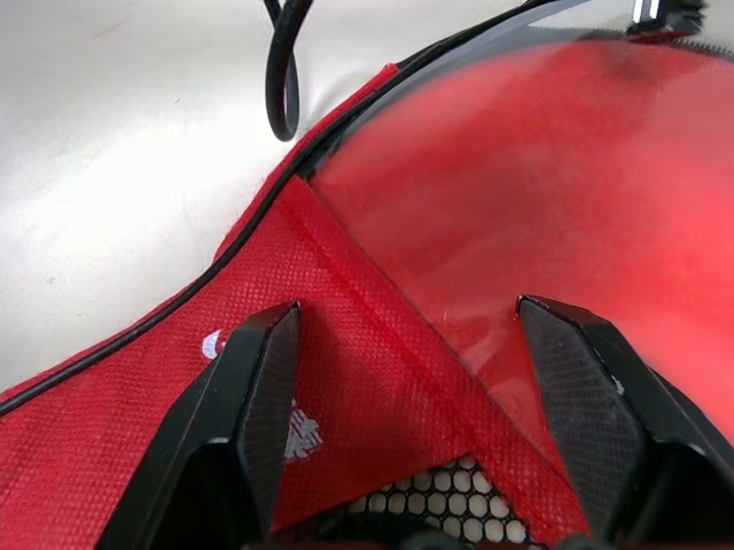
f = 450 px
Measured from the camera, the surface at (312, 303) is 4.3 inches away.
Measured from the camera, the surface at (455, 245) is 4.4 inches away.
Measured from the camera, the surface at (603, 528) is 2.7 inches away.
Measured from the camera, the surface at (107, 499) is 3.4 inches away.
